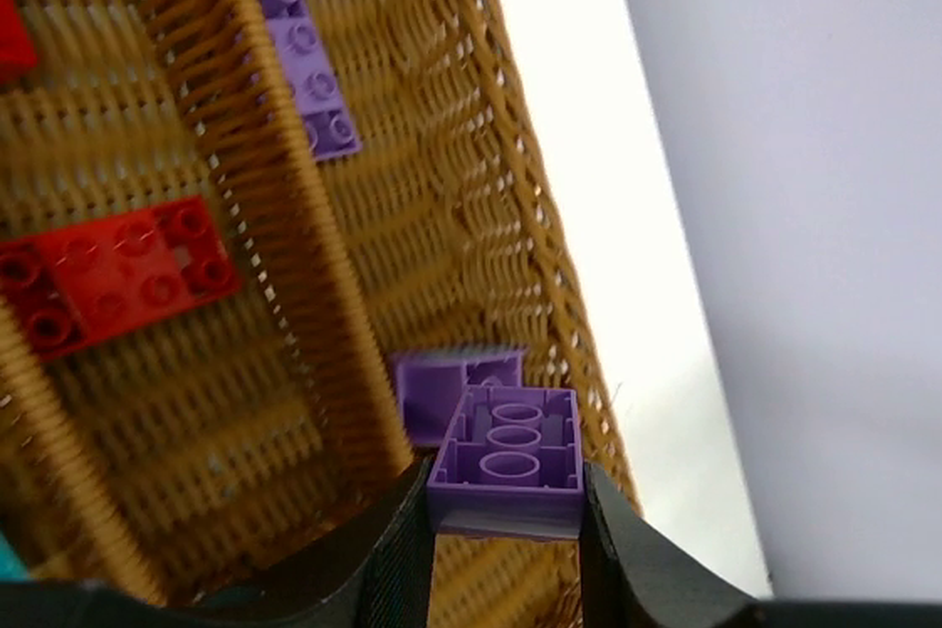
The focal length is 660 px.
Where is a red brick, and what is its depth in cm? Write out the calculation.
Location: (118, 276)
Edge pixels: (99, 220), (135, 329)
Size in pixels = √((135 - 99)² + (329 - 220)²) = 115 px
Physical size ≈ 3.1 cm
Depth = focal length × physical size / size in pixels = 660 × 3.1 / 115 = 17.8 cm
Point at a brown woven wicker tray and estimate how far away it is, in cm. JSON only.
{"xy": [420, 239], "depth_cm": 28.3}
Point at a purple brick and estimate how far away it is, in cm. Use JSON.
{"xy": [506, 462], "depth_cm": 14.7}
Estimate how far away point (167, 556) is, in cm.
21.0
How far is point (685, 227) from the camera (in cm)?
48.6
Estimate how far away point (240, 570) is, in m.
0.227
